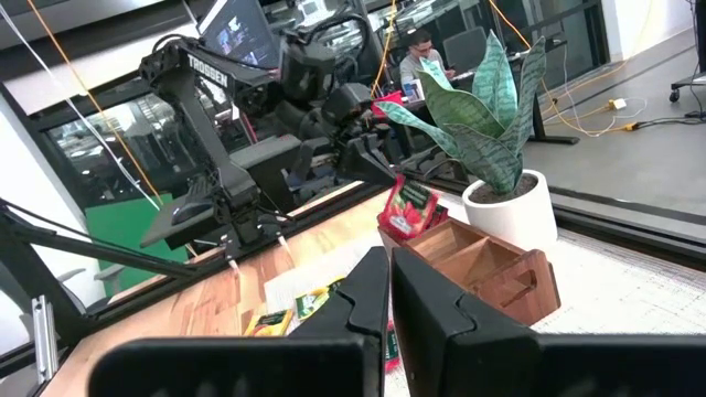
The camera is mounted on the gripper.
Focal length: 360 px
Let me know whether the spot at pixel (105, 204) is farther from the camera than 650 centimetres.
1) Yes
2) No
2
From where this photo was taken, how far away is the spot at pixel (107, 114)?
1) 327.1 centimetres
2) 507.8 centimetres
1
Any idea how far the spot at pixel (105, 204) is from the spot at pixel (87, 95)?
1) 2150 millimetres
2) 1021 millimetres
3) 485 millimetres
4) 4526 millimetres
2
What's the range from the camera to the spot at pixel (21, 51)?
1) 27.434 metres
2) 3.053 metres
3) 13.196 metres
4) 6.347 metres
2
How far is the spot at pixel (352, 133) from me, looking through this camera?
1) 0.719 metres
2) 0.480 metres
2
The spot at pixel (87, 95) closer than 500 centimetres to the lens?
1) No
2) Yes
2
